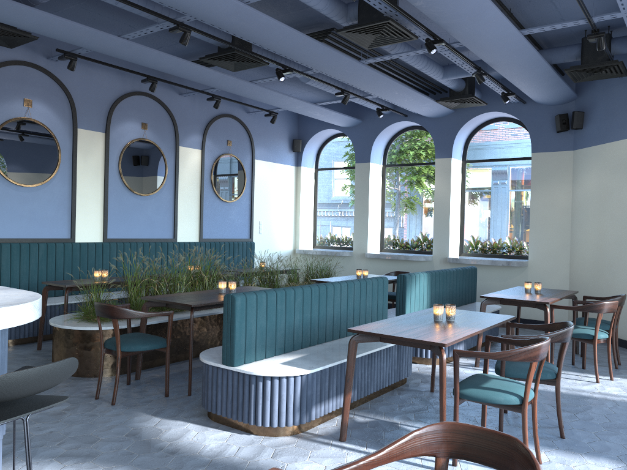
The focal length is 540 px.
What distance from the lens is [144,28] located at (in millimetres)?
5744

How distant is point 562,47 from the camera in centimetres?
672

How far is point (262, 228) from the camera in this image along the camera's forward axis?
407 inches

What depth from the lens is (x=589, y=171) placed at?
7693 mm

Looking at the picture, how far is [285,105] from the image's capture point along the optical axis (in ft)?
28.6

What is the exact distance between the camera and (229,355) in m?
3.75

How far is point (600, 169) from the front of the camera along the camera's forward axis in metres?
7.47

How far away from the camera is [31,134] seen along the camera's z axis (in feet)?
22.2

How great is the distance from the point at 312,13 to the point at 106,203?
12.6 feet

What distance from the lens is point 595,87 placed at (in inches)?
300

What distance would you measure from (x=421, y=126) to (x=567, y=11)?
13.5 feet

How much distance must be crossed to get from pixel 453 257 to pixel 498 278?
772mm

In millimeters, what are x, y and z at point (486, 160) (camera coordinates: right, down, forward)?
(2967, -1276, 9315)

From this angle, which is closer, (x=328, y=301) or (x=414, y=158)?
(x=328, y=301)

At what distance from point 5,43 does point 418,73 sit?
5.68 meters

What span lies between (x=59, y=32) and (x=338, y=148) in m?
6.34

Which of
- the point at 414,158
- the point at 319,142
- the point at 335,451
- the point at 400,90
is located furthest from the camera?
the point at 319,142

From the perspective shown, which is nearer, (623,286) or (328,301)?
(328,301)

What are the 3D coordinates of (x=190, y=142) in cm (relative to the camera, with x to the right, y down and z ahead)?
(-201, -150, 884)

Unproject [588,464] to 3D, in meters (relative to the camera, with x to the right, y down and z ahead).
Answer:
(1.71, 1.42, 3.37)

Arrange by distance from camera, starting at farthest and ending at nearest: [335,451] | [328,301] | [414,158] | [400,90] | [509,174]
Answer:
[414,158]
[509,174]
[400,90]
[328,301]
[335,451]

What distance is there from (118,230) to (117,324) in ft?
12.7

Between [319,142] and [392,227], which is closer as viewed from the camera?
[392,227]
